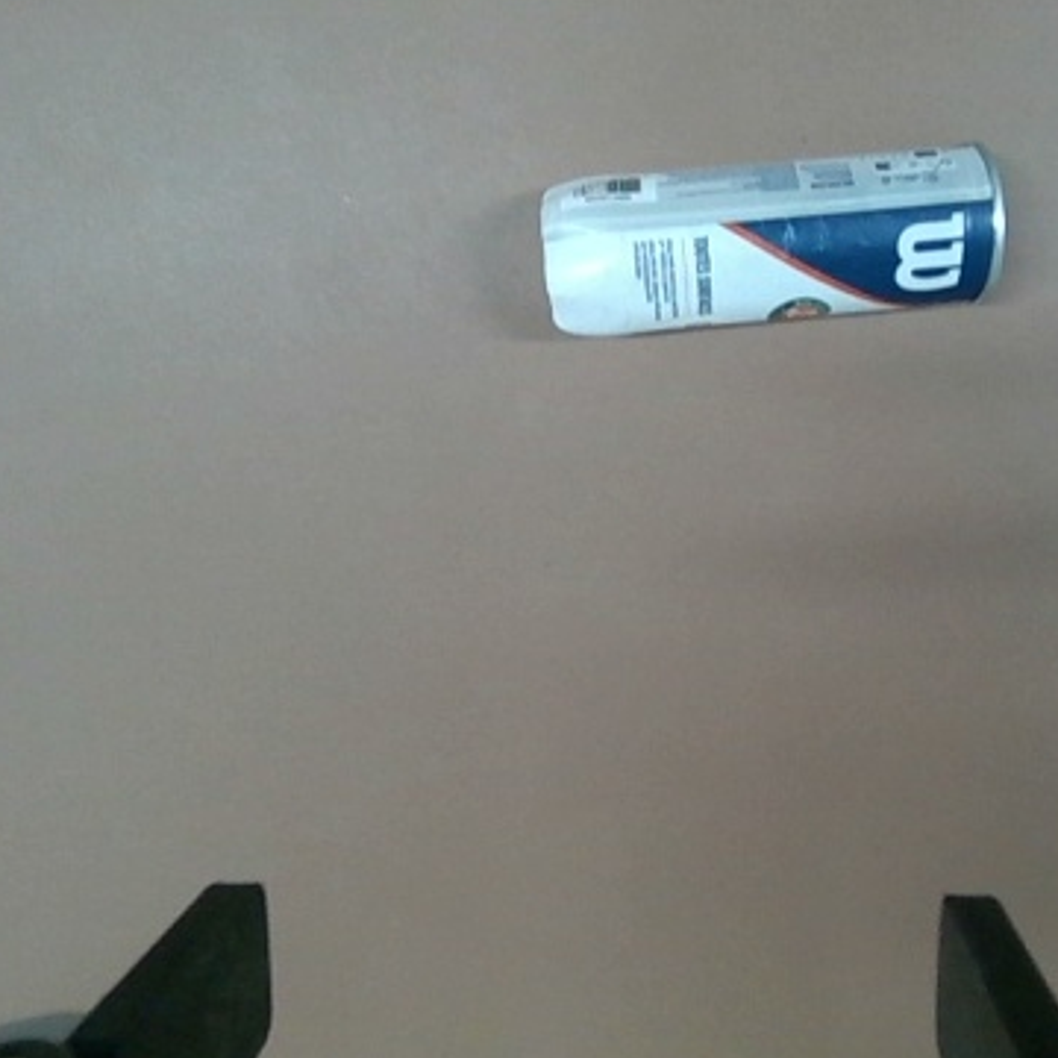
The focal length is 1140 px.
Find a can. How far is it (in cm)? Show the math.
Pixel: (736, 245)
Edge pixels: (544, 262), (1003, 220)
Span in the image = sqrt((1003 - 544)^2 + (262 - 220)^2) = 461 px
Actual span ≈ 21.1 cm
Distance from the camera = focal length * actual span / span in the image = 1140 * 21.1 / 461 = 52.2 cm
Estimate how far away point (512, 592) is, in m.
0.623
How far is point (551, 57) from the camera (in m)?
0.562
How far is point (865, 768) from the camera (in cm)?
65.3
